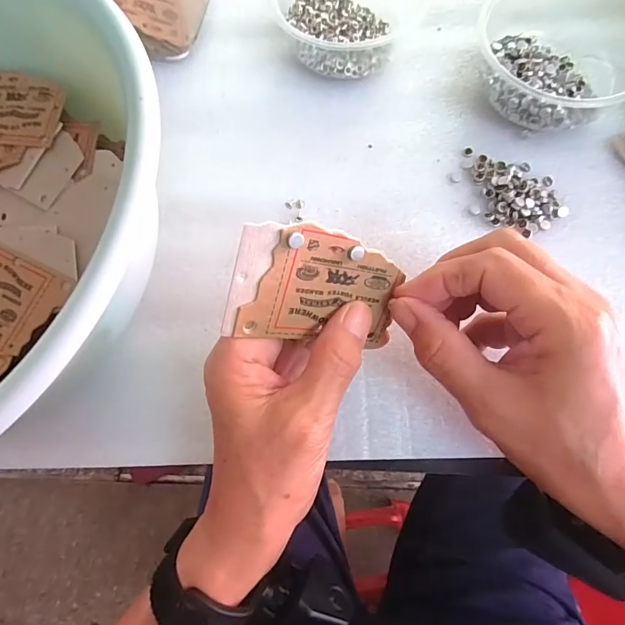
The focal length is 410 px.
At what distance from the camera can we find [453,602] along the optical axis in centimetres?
41.0

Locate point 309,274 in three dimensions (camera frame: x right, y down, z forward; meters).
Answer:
(-0.002, -0.017, 0.184)

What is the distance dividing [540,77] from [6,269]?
0.355 meters

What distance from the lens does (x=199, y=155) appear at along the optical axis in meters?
0.275

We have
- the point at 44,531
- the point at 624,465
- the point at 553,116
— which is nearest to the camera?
the point at 624,465

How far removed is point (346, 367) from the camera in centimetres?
18.2

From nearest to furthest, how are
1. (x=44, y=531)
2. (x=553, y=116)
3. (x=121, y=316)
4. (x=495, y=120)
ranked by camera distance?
(x=121, y=316), (x=553, y=116), (x=495, y=120), (x=44, y=531)

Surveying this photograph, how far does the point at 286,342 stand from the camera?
0.214 meters

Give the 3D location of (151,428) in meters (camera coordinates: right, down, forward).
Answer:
(-0.098, 0.071, 0.252)

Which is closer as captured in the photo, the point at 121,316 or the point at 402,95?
the point at 121,316

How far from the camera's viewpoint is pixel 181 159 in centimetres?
26.9

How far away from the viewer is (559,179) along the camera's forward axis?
278mm

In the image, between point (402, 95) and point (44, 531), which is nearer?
point (402, 95)

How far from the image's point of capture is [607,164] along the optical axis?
0.278 metres

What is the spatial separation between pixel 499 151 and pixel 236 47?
216 millimetres

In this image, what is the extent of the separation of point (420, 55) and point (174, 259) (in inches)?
9.36

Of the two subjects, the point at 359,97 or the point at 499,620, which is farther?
the point at 499,620

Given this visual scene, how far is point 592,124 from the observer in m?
0.288

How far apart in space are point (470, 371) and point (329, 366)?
0.060 m

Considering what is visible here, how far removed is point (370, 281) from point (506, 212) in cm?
13.0

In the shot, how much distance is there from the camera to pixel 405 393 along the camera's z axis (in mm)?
241

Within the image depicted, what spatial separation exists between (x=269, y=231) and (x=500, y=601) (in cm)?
43.7

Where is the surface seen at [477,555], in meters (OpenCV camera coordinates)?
(0.170, 0.251, 0.425)
